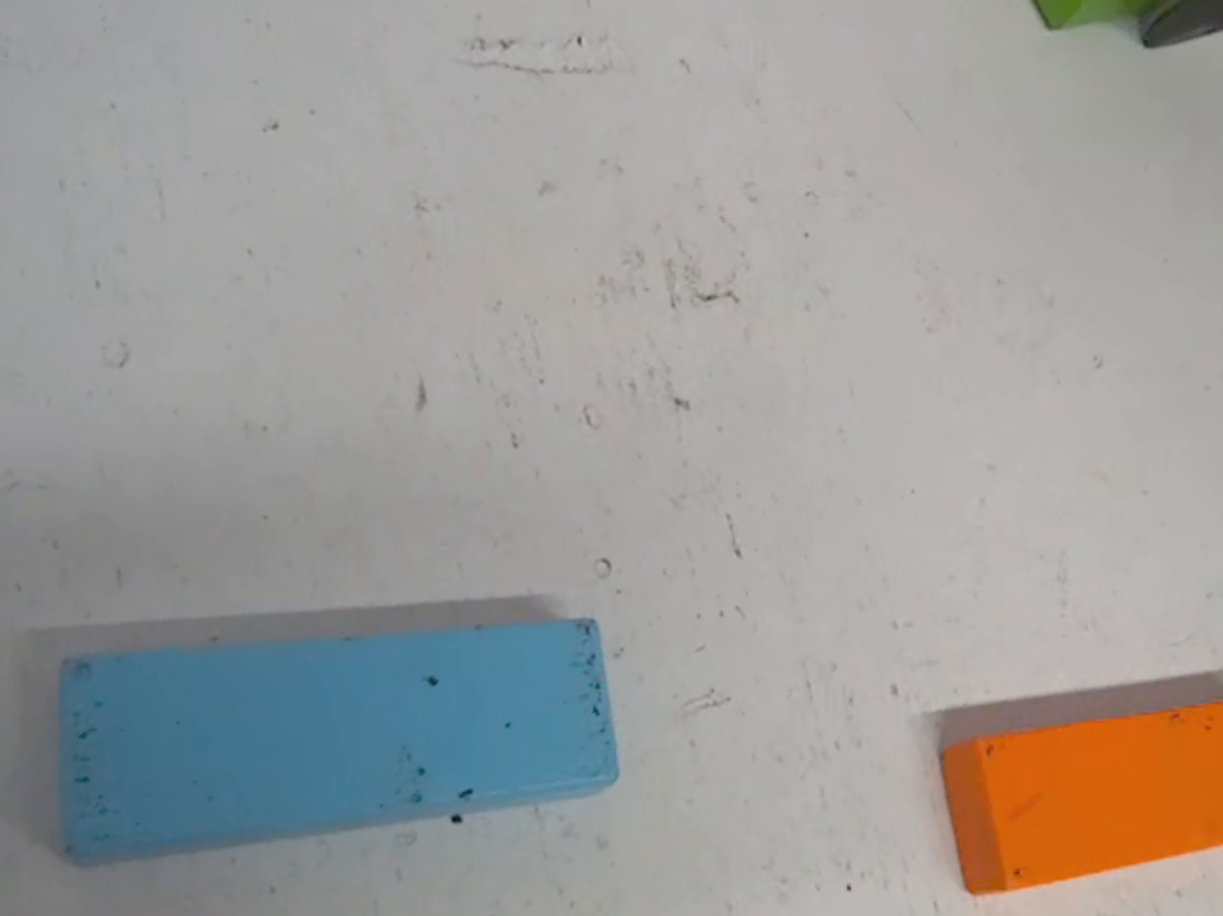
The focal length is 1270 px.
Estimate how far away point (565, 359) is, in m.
0.265
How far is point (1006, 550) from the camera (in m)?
0.296
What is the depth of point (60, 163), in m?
0.233
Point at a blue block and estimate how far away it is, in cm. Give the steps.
Pixel: (220, 745)
Edges: (64, 761), (610, 714)
Apparent size = √((610 - 64)² + (761 - 714)²) = 548 px
Real size ≈ 8.7 cm
Depth = focal length × real size / apparent size = 1270 × 8.7 / 548 = 20.2 cm
